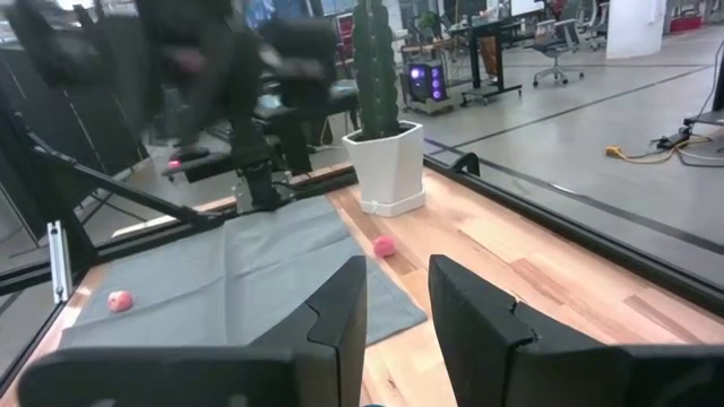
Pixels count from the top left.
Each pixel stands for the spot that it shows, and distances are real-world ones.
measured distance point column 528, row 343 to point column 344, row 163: 35 inches.
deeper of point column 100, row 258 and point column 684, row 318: Point column 100, row 258.
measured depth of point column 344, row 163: 37 inches.
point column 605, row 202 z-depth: 85 inches.
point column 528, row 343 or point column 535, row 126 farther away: Point column 535, row 126.
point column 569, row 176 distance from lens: 100 inches.
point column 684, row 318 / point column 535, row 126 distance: 143 inches.
